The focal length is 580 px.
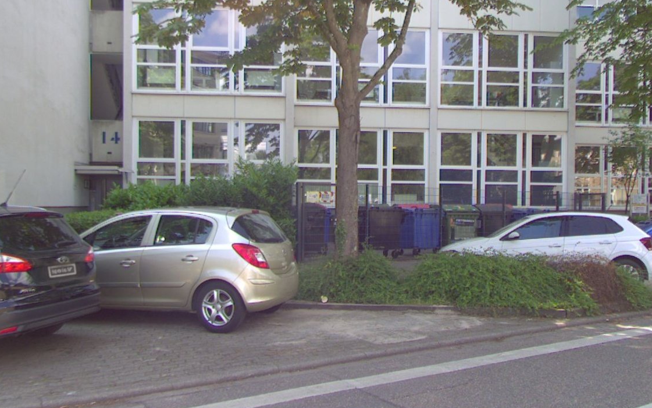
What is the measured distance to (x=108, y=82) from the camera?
22.7m

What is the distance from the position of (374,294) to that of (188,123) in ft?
41.8

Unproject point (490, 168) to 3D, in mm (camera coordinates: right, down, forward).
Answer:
(6292, -1299, 22202)

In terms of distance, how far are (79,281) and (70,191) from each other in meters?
13.8

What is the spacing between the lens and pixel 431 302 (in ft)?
27.3

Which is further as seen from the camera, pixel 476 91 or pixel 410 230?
pixel 476 91

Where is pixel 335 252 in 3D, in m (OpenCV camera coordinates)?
(0.16, 0.80, 9.92)

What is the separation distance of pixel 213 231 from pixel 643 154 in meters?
21.8

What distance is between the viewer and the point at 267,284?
6.88 meters

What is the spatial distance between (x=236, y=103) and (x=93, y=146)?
17.2 ft

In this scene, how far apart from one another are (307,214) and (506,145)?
1325cm

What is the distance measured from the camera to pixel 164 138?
2458 centimetres

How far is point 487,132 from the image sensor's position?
26.7 metres

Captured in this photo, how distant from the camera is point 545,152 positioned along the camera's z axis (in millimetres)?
24401

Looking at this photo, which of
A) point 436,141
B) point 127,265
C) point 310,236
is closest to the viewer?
point 127,265

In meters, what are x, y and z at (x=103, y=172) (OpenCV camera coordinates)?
(-7.24, -0.99, 18.78)

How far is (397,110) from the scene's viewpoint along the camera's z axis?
2177 cm

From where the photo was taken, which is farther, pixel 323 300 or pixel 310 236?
pixel 310 236

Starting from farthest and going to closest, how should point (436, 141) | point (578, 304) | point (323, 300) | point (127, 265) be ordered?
point (436, 141), point (323, 300), point (578, 304), point (127, 265)

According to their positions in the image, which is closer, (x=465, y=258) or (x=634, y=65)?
(x=465, y=258)

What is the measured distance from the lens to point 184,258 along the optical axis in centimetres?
692

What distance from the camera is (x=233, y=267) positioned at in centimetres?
678

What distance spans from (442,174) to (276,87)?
7050mm
